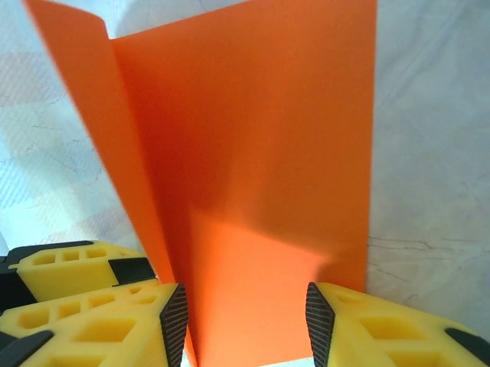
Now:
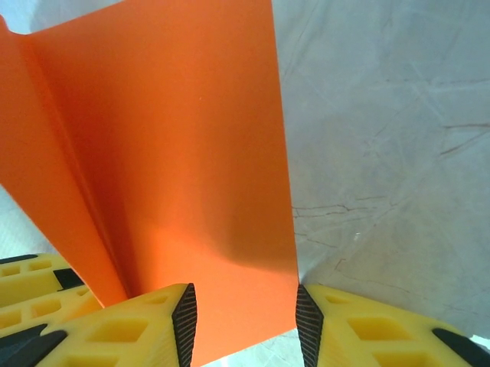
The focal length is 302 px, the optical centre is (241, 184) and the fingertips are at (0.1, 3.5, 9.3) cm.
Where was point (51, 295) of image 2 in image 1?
[107, 290]
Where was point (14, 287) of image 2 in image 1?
[74, 275]
